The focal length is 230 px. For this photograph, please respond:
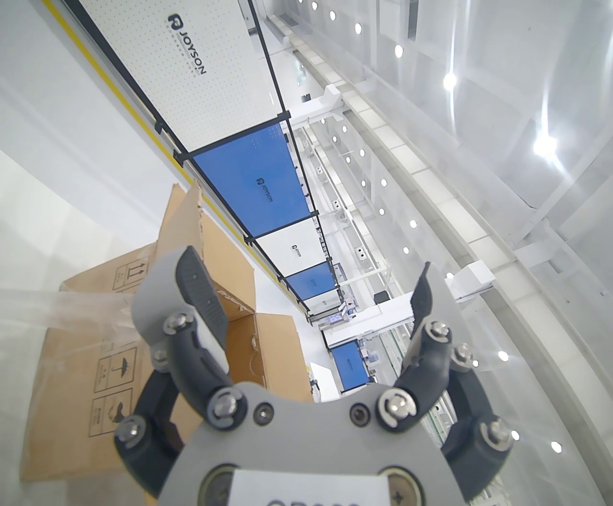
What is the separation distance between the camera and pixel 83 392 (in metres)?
0.203

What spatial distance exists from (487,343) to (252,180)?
8.510 metres

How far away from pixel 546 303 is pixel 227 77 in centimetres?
905.1

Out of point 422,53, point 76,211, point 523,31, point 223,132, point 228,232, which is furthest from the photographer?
point 422,53

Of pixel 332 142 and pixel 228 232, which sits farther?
pixel 332 142

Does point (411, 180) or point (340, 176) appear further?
point (340, 176)

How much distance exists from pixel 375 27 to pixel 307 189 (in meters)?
8.088

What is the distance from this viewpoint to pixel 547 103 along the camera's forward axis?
13.441 ft

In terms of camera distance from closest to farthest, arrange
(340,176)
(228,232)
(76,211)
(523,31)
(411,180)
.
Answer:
(76,211) < (228,232) < (523,31) < (411,180) < (340,176)

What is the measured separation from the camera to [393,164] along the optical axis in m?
9.036

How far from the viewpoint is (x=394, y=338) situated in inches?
337.75

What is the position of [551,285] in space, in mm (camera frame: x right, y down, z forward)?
(7006, 955, 6222)

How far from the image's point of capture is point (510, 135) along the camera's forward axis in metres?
5.361

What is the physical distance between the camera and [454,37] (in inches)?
204.04

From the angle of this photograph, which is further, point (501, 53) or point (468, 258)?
point (468, 258)

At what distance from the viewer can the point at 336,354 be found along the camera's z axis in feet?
25.779

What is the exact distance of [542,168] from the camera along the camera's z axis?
501.9cm

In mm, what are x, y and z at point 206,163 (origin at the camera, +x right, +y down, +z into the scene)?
(-1145, -972, 2432)

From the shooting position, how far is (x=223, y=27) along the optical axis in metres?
1.579

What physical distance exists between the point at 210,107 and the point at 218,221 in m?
1.192

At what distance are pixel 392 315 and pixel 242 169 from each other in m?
6.806

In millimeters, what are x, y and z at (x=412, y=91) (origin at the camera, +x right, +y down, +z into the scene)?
(3351, -5490, 7495)

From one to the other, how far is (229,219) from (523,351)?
8.971 meters
